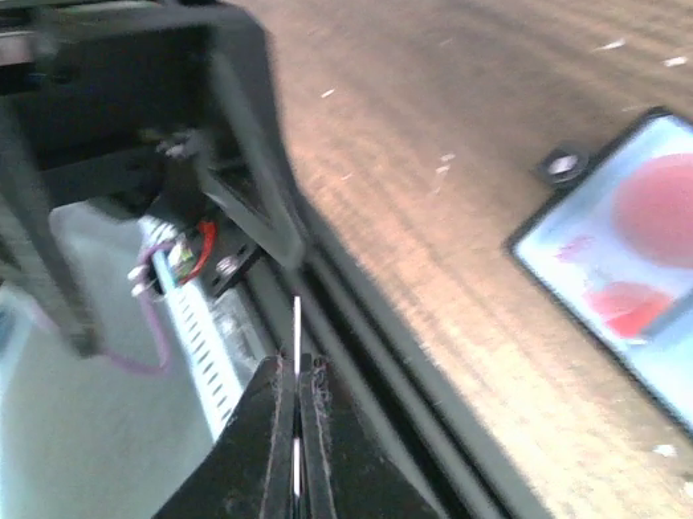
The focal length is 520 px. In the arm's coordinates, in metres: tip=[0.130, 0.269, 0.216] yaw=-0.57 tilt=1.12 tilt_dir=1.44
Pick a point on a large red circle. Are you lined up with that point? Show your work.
Large red circle: pixel (667, 200)
Going straight down, the gripper lands at: (597, 448)
Offset right in the picture ≈ 0.059 m
Offset up in the picture ≈ 0.099 m
Picture right, in the arm's axes = (cos(yaw), sin(yaw)) = (cos(-0.57), sin(-0.57)) = (0.842, -0.540)
Picture up, in the arm's axes = (-sin(yaw), cos(yaw)) = (0.540, 0.842)
Move = offset right × picture right + offset up × picture up = 0.059 × (0.842, -0.540) + 0.099 × (0.540, 0.842) = (0.103, 0.051) m
Goal = tip + move = (0.130, 0.269) + (0.103, 0.051) = (0.233, 0.320) m
Distance to move = √(0.103² + 0.051²) = 0.115 m
Lined up (within 0.02 m)? 0.115 ≥ 0.02, so no
